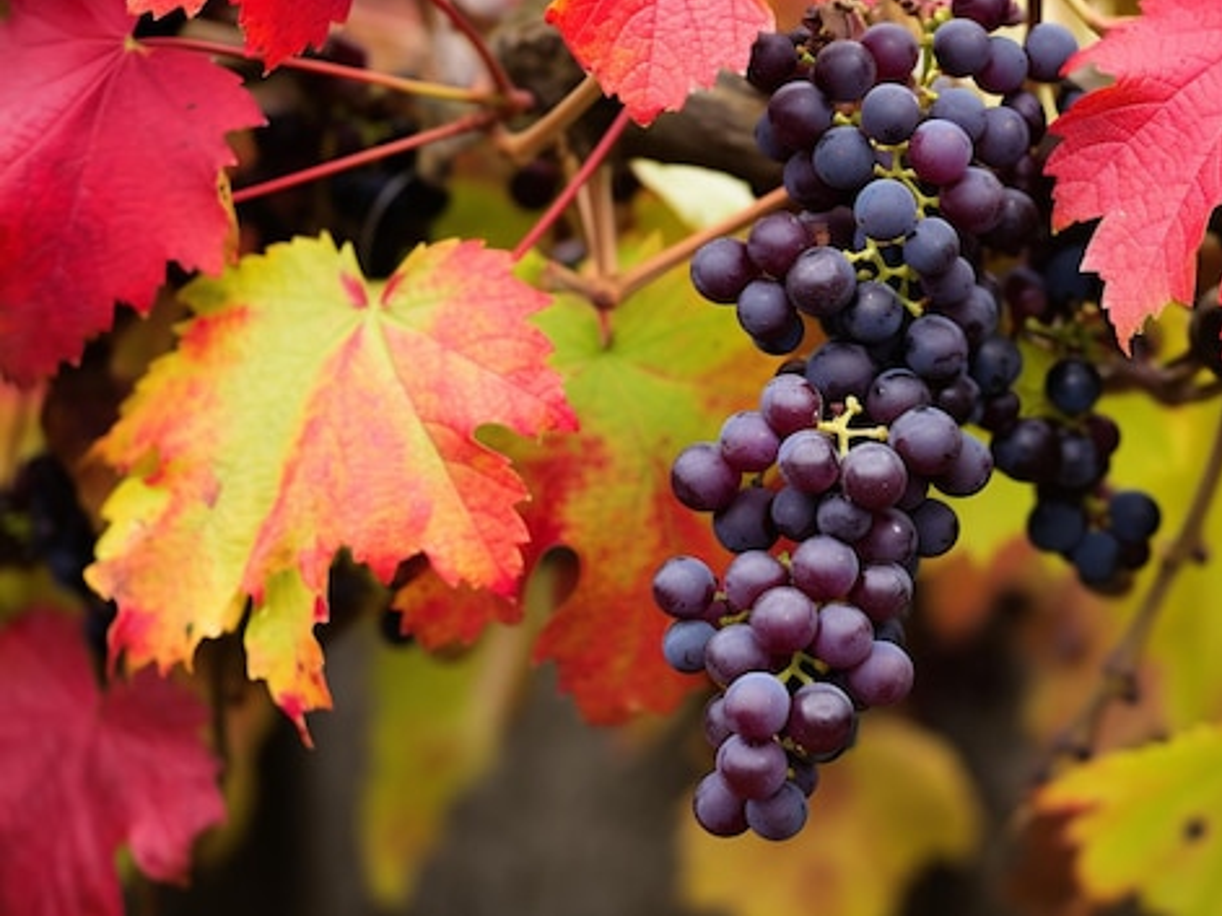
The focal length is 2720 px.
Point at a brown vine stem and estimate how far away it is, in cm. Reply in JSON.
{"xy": [1155, 595], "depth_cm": 80.7}
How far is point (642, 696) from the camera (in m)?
0.693
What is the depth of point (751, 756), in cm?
56.6
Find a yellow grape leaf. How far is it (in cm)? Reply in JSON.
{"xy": [320, 450], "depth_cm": 65.3}
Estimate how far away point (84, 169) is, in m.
0.669
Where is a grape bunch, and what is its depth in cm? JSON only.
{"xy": [865, 380], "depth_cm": 60.8}
